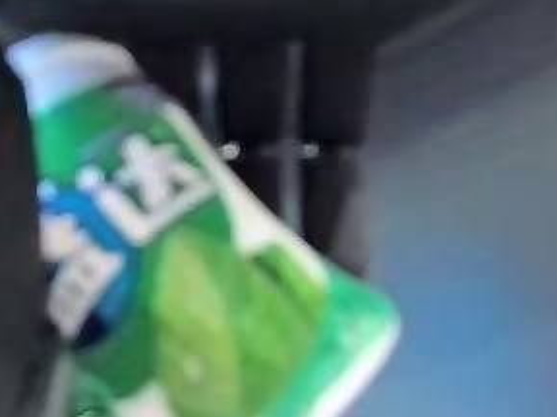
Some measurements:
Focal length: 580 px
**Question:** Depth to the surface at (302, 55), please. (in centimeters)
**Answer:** Approx. 11.2 centimeters.

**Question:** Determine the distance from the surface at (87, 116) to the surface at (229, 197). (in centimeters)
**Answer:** Approx. 2.6 centimeters.

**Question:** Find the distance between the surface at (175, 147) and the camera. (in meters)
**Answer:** Approx. 0.091 meters.

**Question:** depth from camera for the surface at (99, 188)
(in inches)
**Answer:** Approx. 3.4 inches.

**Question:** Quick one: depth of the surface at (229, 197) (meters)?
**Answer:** Approx. 0.090 meters.

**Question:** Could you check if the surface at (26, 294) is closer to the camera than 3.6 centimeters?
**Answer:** No.

